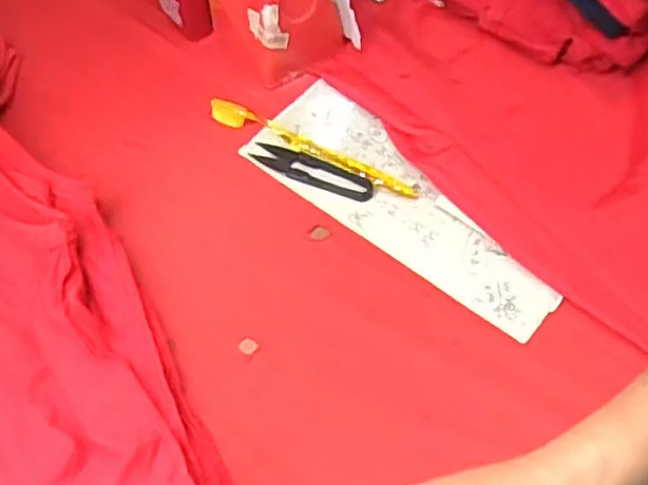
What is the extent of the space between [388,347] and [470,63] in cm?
26.0

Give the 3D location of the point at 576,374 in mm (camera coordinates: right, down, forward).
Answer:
(160, 84, 452)

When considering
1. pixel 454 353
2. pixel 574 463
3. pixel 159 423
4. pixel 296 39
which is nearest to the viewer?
pixel 574 463

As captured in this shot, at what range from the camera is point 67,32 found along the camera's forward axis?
0.63 meters

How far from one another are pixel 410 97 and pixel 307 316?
193 millimetres

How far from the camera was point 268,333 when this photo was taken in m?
0.48

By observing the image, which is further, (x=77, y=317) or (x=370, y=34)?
(x=370, y=34)

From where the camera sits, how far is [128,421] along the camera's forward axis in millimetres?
418

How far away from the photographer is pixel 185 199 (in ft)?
1.76

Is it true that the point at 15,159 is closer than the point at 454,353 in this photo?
No

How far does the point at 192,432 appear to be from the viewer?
43.3 centimetres

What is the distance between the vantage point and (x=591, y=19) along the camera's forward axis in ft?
1.77

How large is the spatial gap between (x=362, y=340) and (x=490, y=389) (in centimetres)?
8.8

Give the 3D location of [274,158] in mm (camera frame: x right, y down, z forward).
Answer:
(-38, -64, 550)

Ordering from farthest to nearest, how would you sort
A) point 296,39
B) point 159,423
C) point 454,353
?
1. point 296,39
2. point 454,353
3. point 159,423

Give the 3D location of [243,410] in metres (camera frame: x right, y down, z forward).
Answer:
(-0.051, 0.107, 0.452)

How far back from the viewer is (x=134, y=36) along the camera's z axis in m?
0.62

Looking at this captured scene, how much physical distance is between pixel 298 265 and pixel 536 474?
9.67 inches

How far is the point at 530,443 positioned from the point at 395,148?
0.23 meters

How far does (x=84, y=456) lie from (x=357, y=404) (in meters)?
0.17

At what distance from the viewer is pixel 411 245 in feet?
1.68

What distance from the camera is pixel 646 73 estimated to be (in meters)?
0.58

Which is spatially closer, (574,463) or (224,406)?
(574,463)
